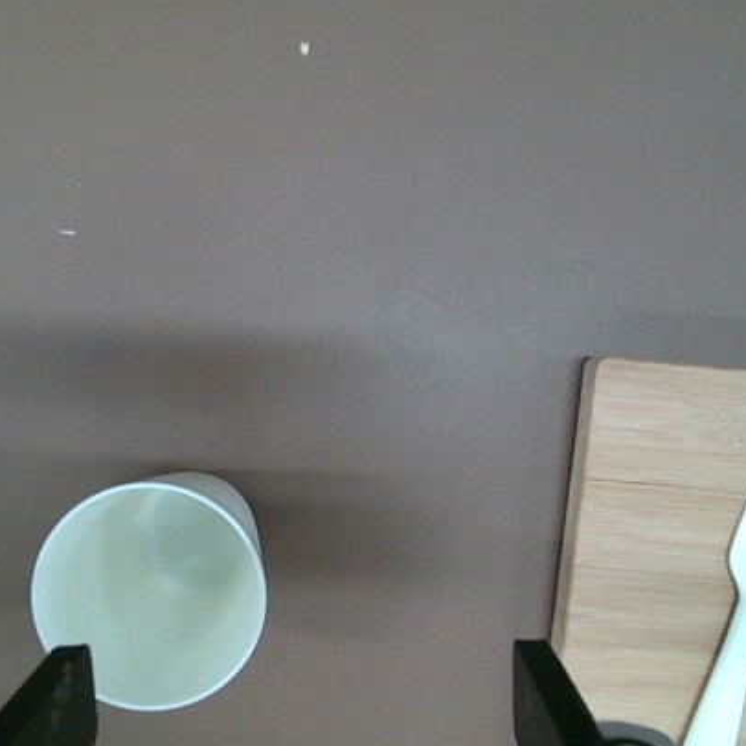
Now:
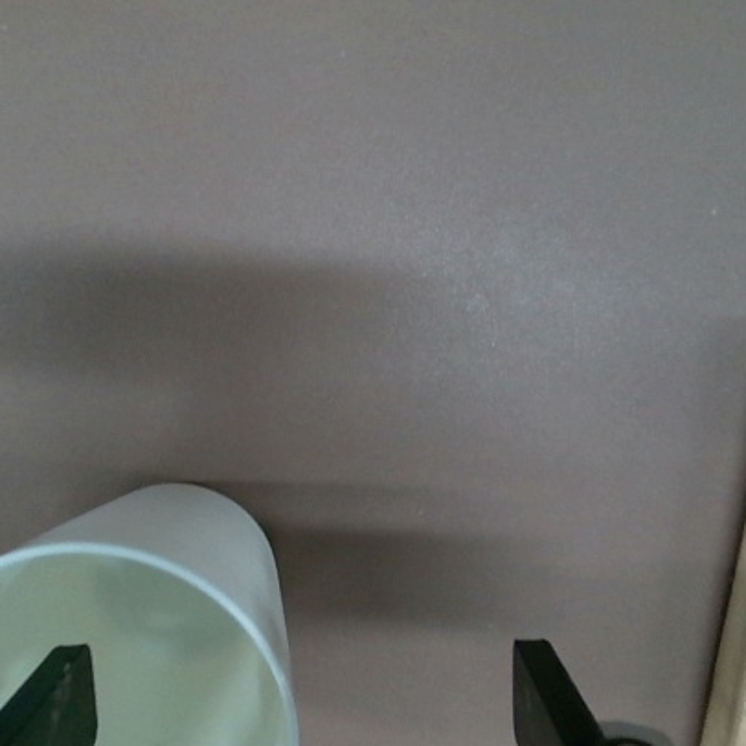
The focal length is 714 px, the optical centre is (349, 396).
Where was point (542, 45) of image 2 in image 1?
[418, 187]
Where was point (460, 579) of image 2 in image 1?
[380, 533]
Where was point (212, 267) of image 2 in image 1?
[212, 331]
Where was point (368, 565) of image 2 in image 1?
[318, 525]
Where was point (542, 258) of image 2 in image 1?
[425, 320]
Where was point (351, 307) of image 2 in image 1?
[302, 354]
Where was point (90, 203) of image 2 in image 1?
[133, 292]
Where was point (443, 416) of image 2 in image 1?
[365, 424]
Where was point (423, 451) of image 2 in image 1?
[352, 447]
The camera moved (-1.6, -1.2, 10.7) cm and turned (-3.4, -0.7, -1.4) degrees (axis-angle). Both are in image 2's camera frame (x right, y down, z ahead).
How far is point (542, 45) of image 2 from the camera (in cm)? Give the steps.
In image 1: (418, 187)
Lens distortion: small
Corrected for the turn = (418, 187) rotated by (3.4, 0.7, 1.4) degrees = (434, 142)
Disparity in x = 434 - 542 = -108 px
Pixels from centre = 434 - 349 = 85 px
Depth = (focal length · move right - pixels from centre · move ahead) / disparity = (714 · (-1.6) - 85 · 10.7) / (-108) = (-1142.4 - 909.5) / (-108) = -2051.9 / (-108) = 19.0 cm
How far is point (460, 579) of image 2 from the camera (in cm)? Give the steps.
In image 1: (380, 533)
Lens distortion: small
Corrected for the turn = (380, 533) rotated by (3.4, 0.7, 1.4) degrees = (386, 490)
Disparity in y = 490 - 579 = -89 px
Pixels from centre = 490 - 396 = 94 px
Depth = (focal length · move down - pixels from centre · move ahead) / disparity = (714 · (-1.2) - 94 · 10.7) / (-89) = (-856.8 - 1005.8) / (-89) = -1862.6 / (-89) = 20.9 cm
